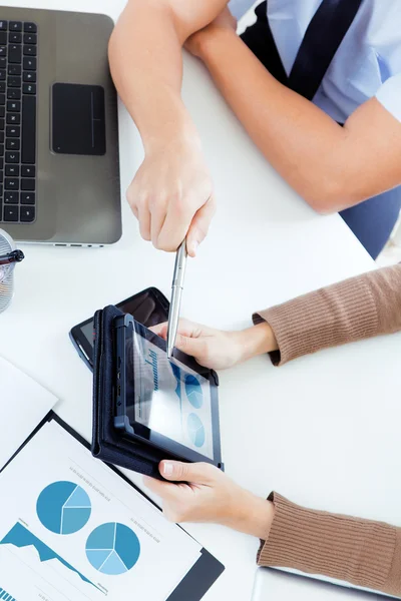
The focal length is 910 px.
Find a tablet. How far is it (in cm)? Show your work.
Position in the image: (164, 396)
Edge pixels: (114, 322), (217, 466)
Size in pixels = sqrt((217 - 114)^2 + (466 - 322)^2) = 177 px
Physical size: about 19.3 cm
Distance from the camera = focal length * physical size / size in pixels = 910 * 19.3 / 177 = 99.2 cm
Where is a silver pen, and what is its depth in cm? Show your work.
Position in the image: (176, 296)
Edge pixels: (168, 358), (183, 240)
Size in pixels = sqrt((183 - 168)^2 + (358 - 240)^2) = 119 px
Physical size: about 13.2 cm
Distance from the camera = focal length * physical size / size in pixels = 910 * 13.2 / 119 = 100.9 cm
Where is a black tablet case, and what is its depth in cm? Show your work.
Position in the image: (105, 408)
Edge pixels: (95, 314), (129, 468)
Size in pixels = sqrt((129 - 95)^2 + (468 - 314)^2) = 158 px
Physical size: about 16.1 cm
Distance from the camera = focal length * physical size / size in pixels = 910 * 16.1 / 158 = 92.7 cm
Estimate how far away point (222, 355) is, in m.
1.073
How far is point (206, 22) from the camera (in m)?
1.199
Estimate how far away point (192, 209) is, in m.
1.024
